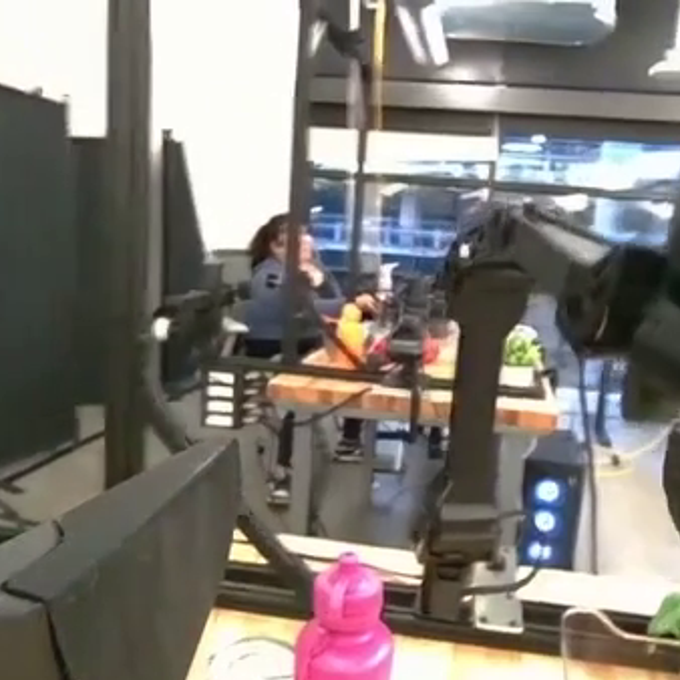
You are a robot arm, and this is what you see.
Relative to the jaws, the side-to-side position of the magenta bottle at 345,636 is 5.2 cm to the left.
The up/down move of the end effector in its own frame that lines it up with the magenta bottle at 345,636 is 27.8 cm down.
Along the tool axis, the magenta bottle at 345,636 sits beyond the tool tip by 25.2 cm.
